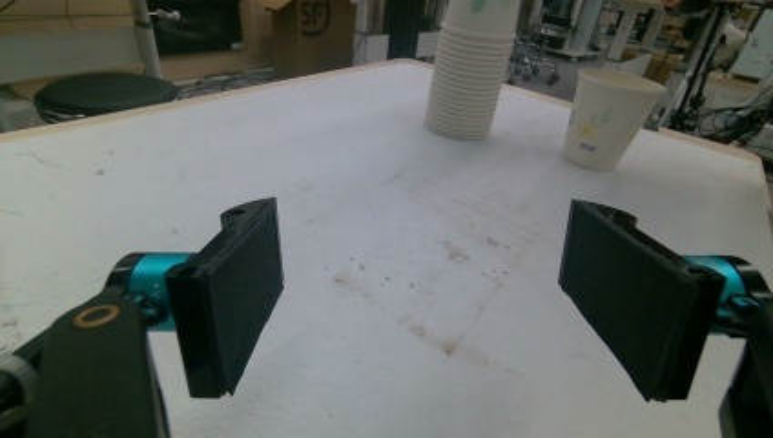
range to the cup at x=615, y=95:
33.7 cm
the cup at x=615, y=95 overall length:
9.6 cm
